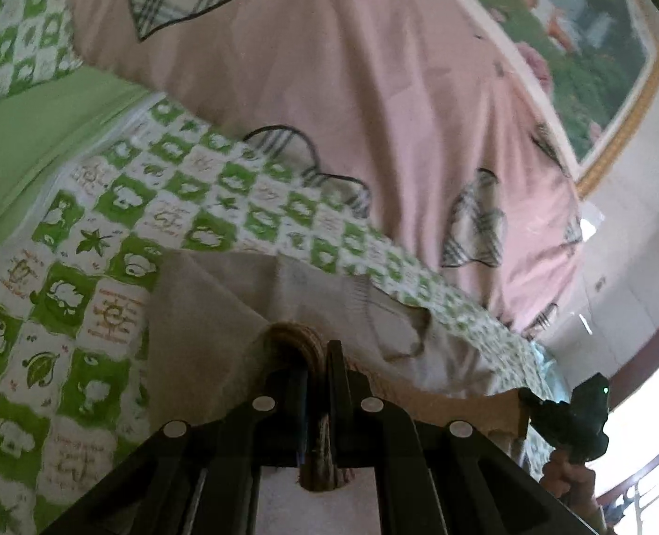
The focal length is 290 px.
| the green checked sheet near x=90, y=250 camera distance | 14.6 cm. |
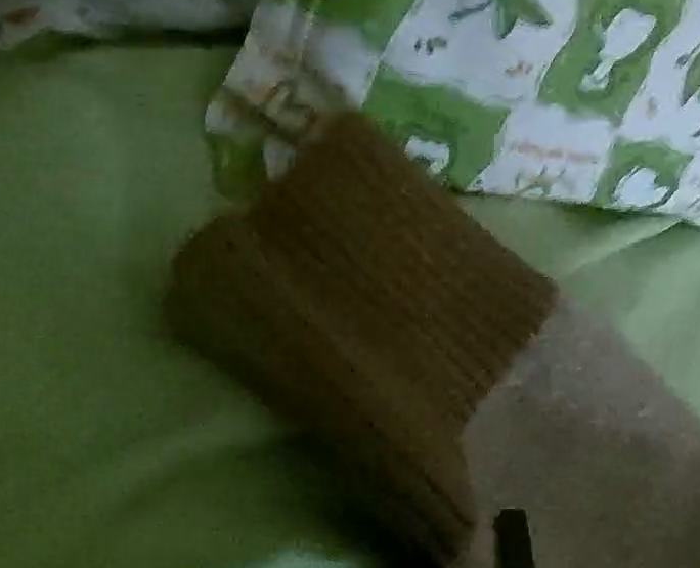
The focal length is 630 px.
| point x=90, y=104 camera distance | 12.7 cm. |
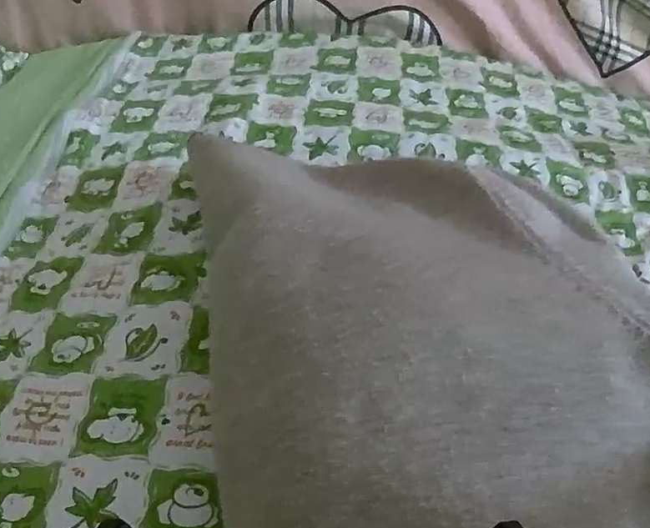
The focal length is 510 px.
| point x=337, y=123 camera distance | 41.2 cm. |
